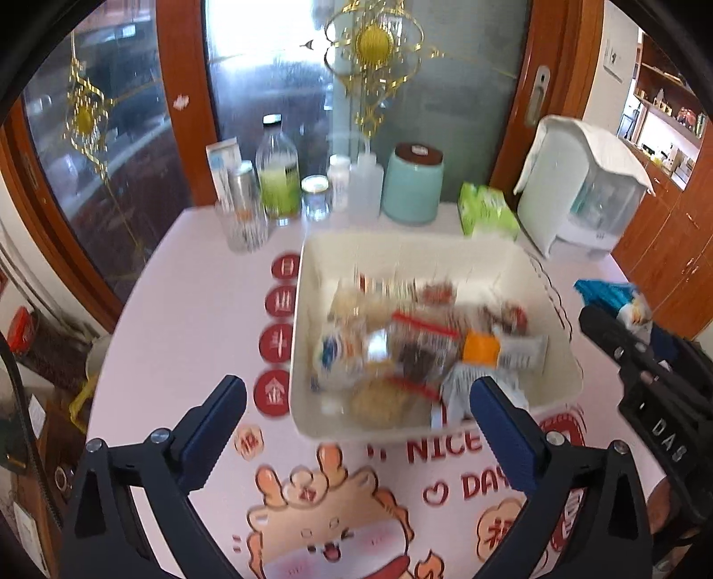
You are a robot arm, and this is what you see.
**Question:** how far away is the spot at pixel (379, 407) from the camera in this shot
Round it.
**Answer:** Approx. 11 inches.

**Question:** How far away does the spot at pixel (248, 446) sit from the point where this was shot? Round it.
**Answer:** Approx. 10 inches.

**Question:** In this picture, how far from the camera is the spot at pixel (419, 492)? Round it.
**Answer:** Approx. 9 inches.

